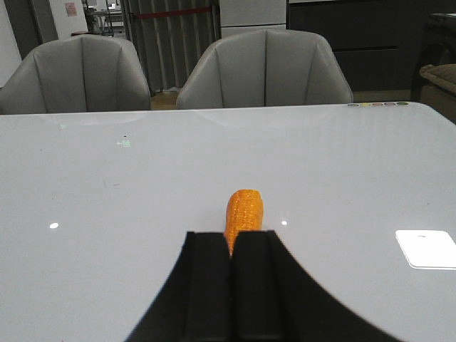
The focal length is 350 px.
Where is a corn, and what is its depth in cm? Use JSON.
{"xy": [244, 209], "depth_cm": 39.2}
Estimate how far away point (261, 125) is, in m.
0.761
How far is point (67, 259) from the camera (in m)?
0.399
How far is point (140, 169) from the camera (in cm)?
59.7
